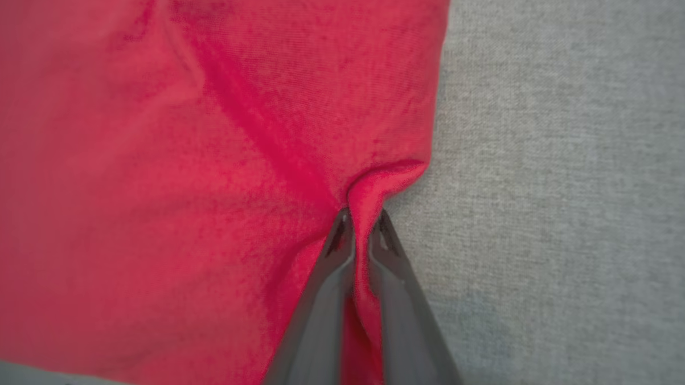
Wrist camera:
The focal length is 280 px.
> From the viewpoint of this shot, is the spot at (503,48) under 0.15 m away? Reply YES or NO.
YES
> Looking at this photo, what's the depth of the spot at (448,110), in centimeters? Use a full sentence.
The distance from the camera to the spot at (448,110) is 10 cm.
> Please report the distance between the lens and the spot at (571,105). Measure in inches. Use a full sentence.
The spot at (571,105) sits 4 in from the camera.
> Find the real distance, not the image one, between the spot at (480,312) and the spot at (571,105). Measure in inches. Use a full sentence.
A straight line from the spot at (480,312) to the spot at (571,105) would be 3 in long.
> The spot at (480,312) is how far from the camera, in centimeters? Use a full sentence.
In this image, the depth of the spot at (480,312) is roughly 9 cm.
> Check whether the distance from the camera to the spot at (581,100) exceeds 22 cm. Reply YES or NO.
NO
